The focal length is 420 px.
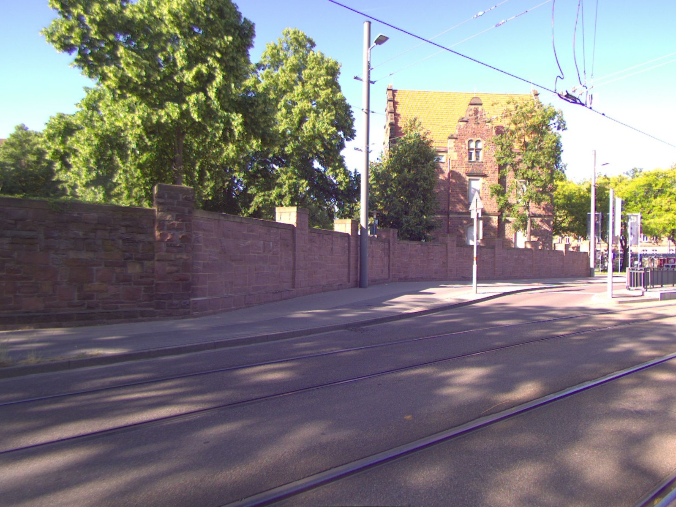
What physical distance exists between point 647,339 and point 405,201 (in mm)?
19766

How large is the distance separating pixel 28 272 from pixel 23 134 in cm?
7137

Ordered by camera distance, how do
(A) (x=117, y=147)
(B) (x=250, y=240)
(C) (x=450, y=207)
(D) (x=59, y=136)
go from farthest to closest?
(C) (x=450, y=207) > (D) (x=59, y=136) > (A) (x=117, y=147) > (B) (x=250, y=240)

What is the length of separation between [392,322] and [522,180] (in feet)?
114

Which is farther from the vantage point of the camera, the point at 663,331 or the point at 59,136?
the point at 59,136

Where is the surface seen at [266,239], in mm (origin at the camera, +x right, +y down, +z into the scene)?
(-1981, -368, 11843)

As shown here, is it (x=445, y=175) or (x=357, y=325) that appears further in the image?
(x=445, y=175)

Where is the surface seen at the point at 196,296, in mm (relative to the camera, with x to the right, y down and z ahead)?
(-3116, 917, 9446)

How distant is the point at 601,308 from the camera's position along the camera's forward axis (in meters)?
12.0

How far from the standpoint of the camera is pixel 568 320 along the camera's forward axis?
9996 mm

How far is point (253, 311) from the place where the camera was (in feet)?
32.3

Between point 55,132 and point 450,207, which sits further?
point 450,207

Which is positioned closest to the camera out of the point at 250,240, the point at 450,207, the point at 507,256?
the point at 250,240

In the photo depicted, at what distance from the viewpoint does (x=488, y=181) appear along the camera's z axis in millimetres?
38457

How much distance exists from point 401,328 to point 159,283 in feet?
17.0

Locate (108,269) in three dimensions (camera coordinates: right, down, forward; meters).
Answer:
(-4.56, 0.31, 8.68)

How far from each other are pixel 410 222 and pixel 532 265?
1140 centimetres

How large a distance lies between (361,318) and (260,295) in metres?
3.31

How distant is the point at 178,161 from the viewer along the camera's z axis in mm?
20419

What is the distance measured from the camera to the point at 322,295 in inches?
506

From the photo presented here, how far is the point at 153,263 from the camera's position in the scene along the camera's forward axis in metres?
9.01

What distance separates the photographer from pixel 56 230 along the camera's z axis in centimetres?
829

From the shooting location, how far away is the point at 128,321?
8.57 meters
